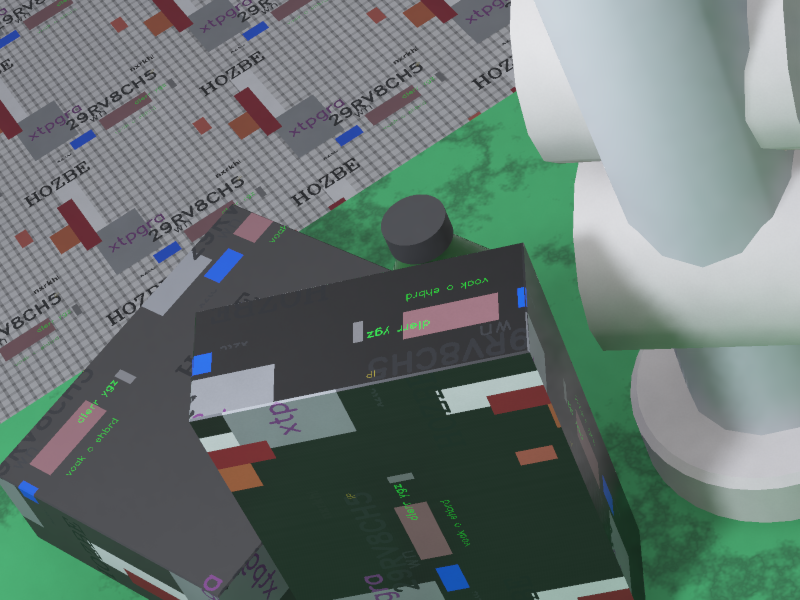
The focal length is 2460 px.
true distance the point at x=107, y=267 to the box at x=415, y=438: 5.5 ft
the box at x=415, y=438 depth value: 3.4 ft
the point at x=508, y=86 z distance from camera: 8.8 ft
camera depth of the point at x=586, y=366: 4.2 ft
